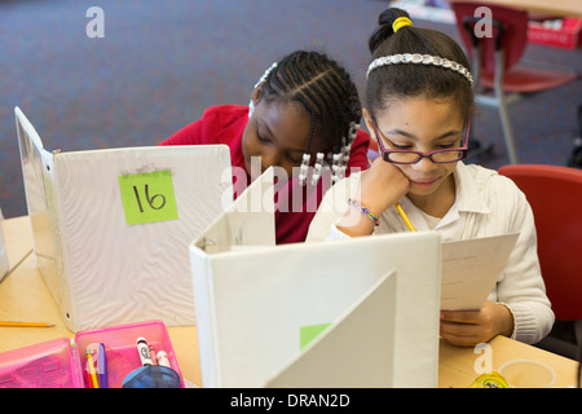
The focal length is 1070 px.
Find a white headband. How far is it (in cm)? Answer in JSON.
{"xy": [419, 61], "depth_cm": 149.2}
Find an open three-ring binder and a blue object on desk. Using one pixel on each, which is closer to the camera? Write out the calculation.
Open three-ring binder: pixel (312, 304), depth ≈ 116.6 cm
Blue object on desk: pixel (151, 378), depth ≈ 135.8 cm
Comparison: 116.6 < 135.8
Closer: open three-ring binder
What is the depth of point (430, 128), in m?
1.47
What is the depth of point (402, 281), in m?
1.19
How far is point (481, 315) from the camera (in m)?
1.46
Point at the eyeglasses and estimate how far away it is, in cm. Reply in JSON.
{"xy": [419, 155], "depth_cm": 148.2}
